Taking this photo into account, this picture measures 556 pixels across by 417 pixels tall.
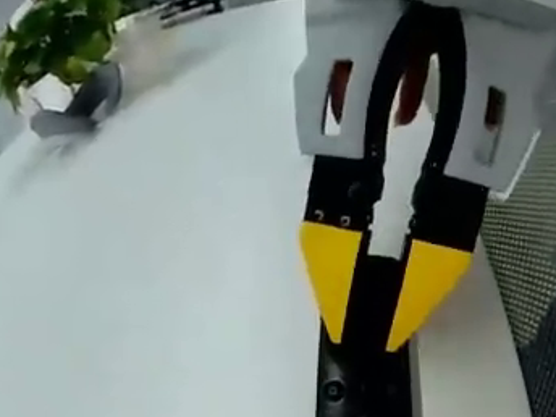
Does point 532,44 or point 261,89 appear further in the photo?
point 261,89

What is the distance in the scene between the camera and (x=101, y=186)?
0.322 metres

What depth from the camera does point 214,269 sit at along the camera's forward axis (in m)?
0.198

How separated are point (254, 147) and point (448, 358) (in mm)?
220

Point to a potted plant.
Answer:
(55, 42)

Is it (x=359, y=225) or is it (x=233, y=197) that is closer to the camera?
(x=359, y=225)

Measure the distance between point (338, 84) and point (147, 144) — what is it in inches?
11.76

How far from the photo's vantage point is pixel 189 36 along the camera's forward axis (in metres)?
0.871

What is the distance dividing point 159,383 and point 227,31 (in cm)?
82.1

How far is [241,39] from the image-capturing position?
0.645 m

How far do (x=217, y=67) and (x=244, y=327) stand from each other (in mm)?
464

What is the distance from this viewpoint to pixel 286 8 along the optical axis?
2.951ft

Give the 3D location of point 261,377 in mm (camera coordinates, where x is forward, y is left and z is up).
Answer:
(142, 10, -75)

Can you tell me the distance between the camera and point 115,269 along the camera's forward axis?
0.734ft

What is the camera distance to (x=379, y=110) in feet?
0.336

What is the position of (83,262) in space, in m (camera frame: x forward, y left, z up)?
(0.242, 0.159, -0.031)

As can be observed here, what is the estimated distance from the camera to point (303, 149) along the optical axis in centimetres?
11.1

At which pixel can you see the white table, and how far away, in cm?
(112, 333), 18.4 cm

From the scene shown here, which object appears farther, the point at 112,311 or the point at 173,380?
the point at 112,311
